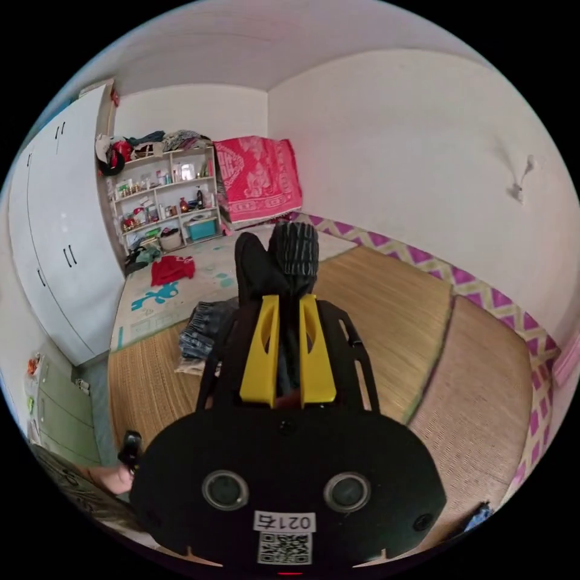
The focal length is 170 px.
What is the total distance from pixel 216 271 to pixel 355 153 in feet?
6.496

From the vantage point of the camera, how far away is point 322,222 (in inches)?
92.59

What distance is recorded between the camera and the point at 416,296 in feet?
3.689

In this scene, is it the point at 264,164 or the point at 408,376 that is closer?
the point at 408,376

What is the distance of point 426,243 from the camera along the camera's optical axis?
137.8 cm

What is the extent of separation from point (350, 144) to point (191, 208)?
230.6cm

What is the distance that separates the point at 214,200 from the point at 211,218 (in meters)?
0.283

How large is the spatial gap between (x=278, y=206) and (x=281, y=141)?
42.85 inches

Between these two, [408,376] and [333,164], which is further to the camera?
[333,164]

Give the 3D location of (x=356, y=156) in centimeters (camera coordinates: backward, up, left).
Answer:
(-150.5, 158.8, -72.3)

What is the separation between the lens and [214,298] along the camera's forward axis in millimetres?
1133

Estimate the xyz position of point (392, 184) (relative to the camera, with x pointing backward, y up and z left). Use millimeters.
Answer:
(-1384, 1145, -1028)

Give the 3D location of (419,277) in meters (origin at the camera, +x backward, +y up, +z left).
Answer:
(-1.346, 0.170, -1.180)

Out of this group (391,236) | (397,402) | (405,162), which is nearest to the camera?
(397,402)

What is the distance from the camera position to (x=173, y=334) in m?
0.875

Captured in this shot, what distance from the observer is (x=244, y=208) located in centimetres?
216.9

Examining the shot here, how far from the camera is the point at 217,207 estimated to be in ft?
7.434

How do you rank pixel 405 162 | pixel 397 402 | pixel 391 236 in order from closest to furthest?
pixel 397 402 < pixel 405 162 < pixel 391 236

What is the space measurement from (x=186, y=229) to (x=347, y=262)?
7.775ft

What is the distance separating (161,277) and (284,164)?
2261mm

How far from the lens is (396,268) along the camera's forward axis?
146.9cm

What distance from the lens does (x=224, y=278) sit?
1365mm

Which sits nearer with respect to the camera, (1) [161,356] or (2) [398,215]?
(1) [161,356]
